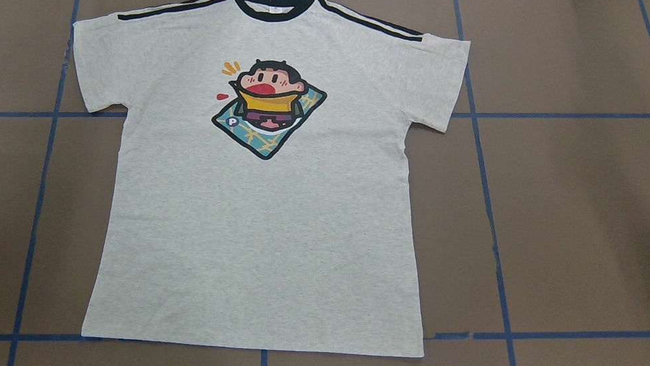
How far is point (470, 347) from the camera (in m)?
0.758
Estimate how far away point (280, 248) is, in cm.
80.6
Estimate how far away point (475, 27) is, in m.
0.977
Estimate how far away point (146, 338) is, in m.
0.755
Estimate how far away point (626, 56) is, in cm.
95.8
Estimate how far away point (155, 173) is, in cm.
85.3
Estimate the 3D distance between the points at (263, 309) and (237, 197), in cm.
19.7
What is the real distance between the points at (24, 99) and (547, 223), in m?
0.994
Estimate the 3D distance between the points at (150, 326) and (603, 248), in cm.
78.4
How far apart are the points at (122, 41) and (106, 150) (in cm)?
23.7
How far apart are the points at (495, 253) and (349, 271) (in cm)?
25.9
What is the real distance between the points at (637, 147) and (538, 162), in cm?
20.4
